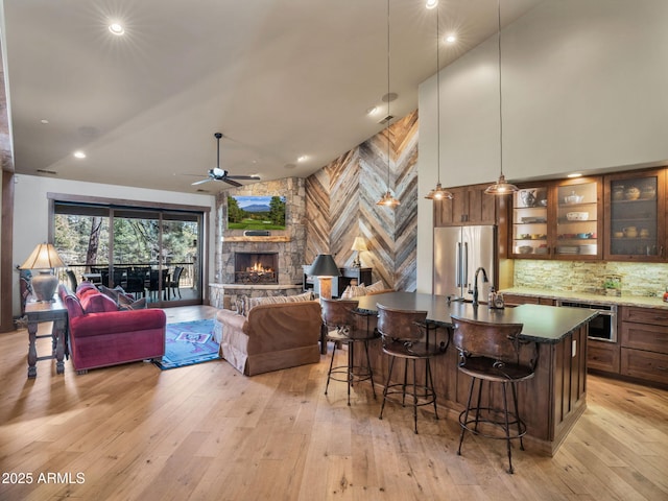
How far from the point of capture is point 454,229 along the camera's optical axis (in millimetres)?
5145

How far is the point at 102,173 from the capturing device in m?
6.95

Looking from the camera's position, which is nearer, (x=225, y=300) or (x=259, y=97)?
(x=259, y=97)

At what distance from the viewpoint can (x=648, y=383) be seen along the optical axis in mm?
3627

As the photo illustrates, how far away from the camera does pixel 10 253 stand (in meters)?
5.96

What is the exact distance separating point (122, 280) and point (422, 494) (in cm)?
820

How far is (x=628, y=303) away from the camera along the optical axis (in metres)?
3.68

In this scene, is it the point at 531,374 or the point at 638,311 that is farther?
the point at 638,311

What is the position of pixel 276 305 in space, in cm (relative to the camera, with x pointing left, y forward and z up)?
(70, 402, -66)

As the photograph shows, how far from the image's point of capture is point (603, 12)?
3910 millimetres

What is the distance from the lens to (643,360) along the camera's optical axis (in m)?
3.62

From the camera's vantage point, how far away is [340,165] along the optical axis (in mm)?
8062

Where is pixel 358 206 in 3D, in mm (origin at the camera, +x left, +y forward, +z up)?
(-558, 7582, 1009)

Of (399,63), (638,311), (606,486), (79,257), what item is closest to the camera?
(606,486)

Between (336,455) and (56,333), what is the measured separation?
13.2ft

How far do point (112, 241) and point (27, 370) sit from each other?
4455mm

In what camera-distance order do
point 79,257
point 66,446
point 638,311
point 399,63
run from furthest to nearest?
1. point 79,257
2. point 399,63
3. point 638,311
4. point 66,446

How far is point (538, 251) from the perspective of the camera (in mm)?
4684

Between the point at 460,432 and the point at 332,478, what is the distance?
1168mm

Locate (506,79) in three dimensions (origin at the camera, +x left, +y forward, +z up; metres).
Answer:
(-2.41, 4.66, 2.38)

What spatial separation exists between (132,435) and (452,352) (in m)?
2.74

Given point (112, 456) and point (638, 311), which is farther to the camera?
point (638, 311)

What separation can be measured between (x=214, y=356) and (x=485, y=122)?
508 centimetres
